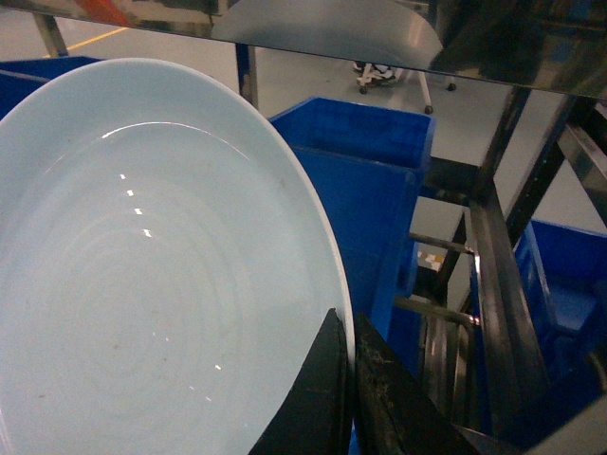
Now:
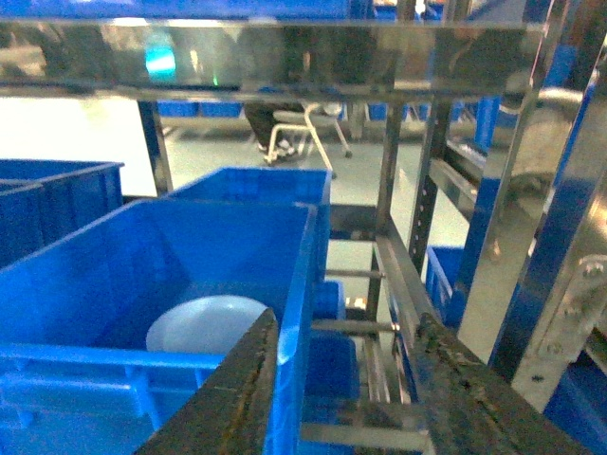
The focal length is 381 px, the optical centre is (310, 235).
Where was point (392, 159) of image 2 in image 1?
[515, 114]
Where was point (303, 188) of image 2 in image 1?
[399, 131]
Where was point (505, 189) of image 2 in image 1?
out of view
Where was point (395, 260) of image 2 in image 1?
[489, 236]
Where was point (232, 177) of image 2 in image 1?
[322, 110]
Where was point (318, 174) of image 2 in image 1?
[419, 119]
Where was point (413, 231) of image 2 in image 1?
[518, 202]
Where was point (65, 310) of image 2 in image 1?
hidden
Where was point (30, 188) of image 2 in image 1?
hidden
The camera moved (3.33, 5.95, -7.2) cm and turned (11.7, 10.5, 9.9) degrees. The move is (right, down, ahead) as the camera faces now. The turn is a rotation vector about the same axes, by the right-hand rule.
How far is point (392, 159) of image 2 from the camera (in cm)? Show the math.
Same point in image 1: (515, 114)
Lens distortion: small
With the camera's turn undone = (515, 114) rotated by (-11.7, -10.5, -9.9) degrees = (411, 177)
Shift in x = 411 - 392 = 19 px
Pixels from centre = 411 - 310 = 101 px
Depth = (focal length × move right - pixels from centre × move ahead) / shift = (381 × 3.33 - 101 × (-7.2)) / 19 = (1268.73 - (-727.2)) / 19 = 1995.93 / 19 = 105.0 cm
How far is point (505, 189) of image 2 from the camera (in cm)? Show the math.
Same point in image 1: out of view, so can't triangulate
Depth by eye ≈ 28.1 cm
